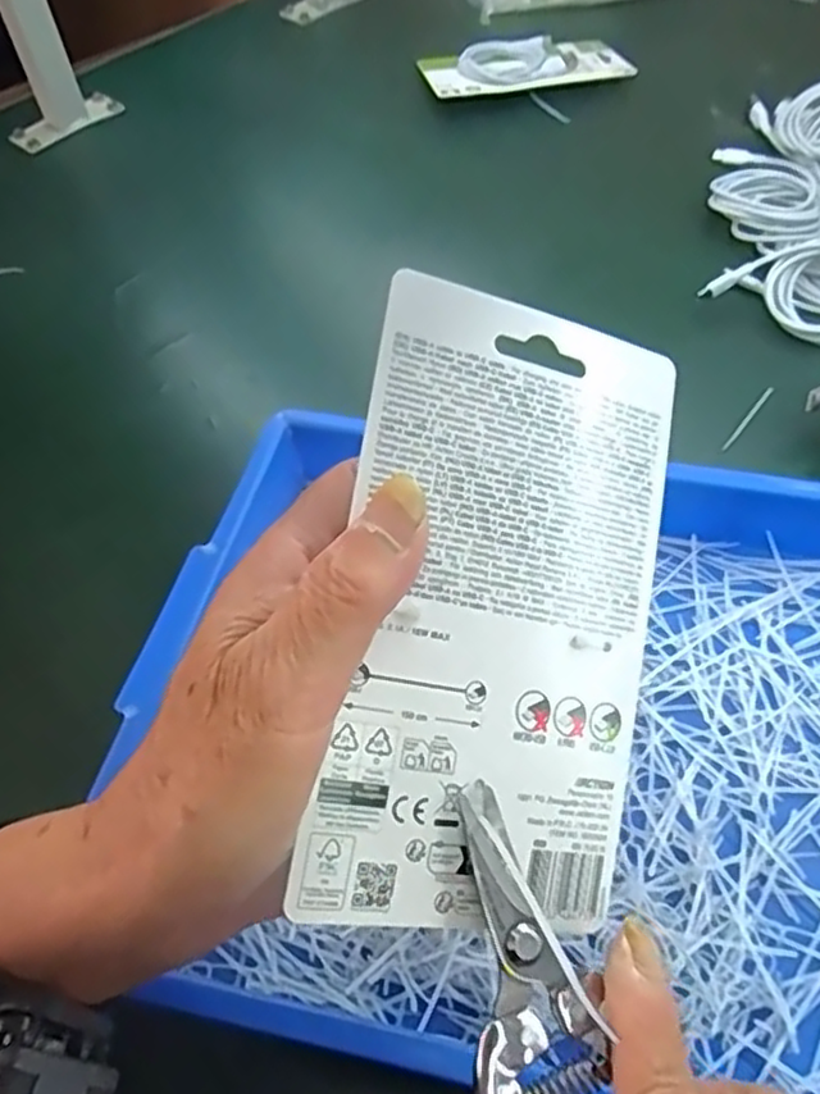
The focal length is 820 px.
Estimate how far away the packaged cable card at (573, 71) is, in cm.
73.0
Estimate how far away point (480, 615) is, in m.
0.235
